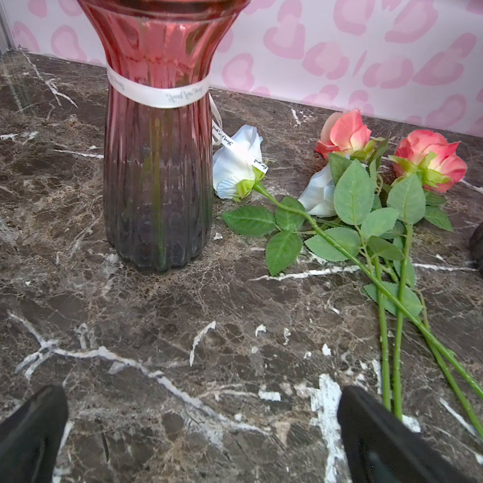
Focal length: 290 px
Q1. how much to nudge the hand left or right for the pink rose at (x=346, y=136)
Answer in inches. Digits only. Use signs: + is right.
A1. 7.5

Q2. What's the forward offset of the pink rose at (x=346, y=136) from the fingertips along the tool axis? Answer in inches. Digits only.
A2. 12.9

